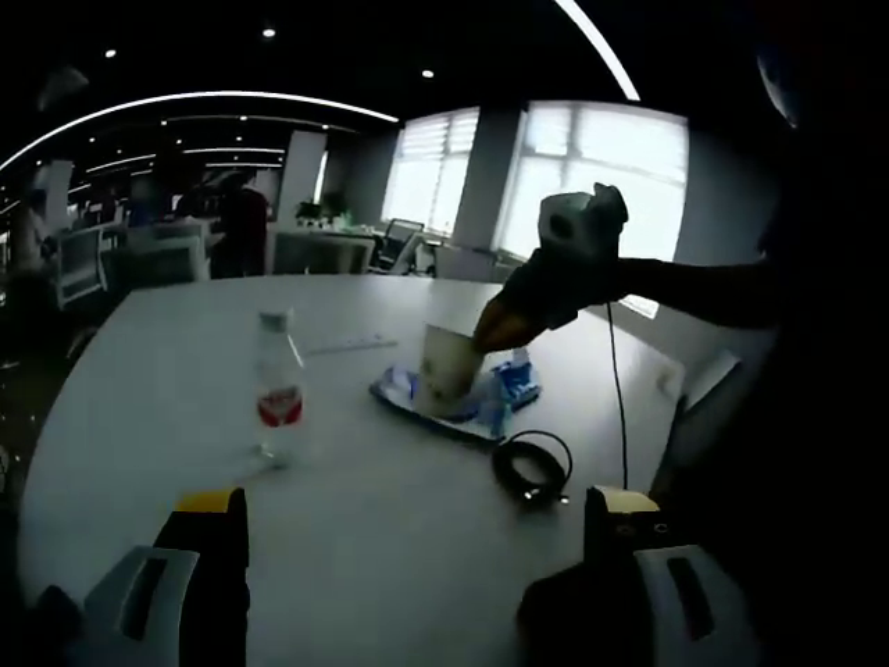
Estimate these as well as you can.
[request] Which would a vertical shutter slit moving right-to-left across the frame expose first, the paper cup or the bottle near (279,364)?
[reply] the paper cup
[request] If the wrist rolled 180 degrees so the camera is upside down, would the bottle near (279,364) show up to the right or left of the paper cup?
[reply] right
